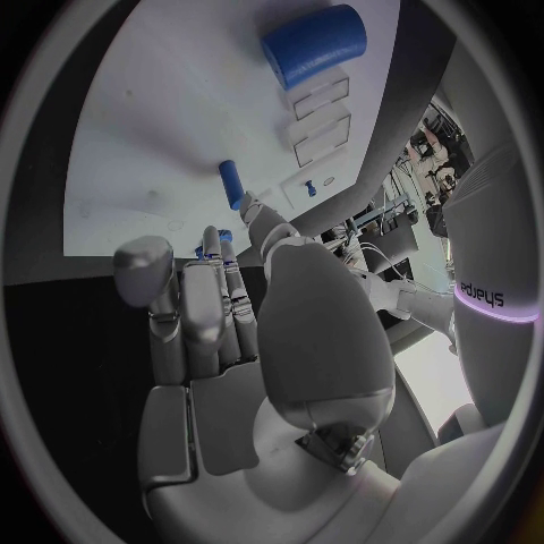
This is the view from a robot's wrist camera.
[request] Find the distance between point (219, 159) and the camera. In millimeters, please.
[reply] 126
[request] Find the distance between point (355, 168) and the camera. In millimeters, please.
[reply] 246
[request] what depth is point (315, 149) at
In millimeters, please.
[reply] 145
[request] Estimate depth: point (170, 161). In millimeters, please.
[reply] 98
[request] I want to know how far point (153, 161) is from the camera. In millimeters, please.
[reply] 89
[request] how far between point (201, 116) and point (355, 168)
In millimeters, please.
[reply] 285
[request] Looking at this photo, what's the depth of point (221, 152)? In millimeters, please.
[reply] 121
